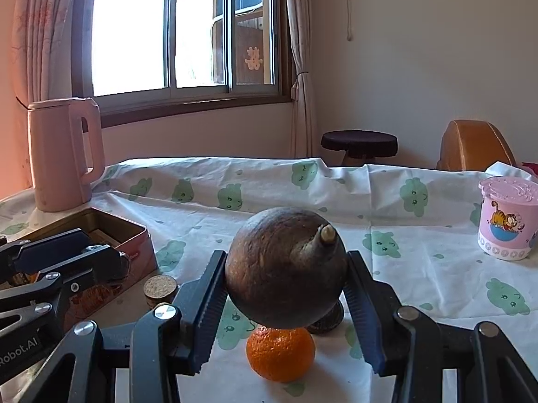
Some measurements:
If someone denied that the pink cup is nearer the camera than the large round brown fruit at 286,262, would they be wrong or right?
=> right
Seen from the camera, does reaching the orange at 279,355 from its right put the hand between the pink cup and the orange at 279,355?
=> yes
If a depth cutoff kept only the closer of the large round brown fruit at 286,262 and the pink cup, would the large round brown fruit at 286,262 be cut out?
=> no
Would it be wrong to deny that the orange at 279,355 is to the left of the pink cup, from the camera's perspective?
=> yes
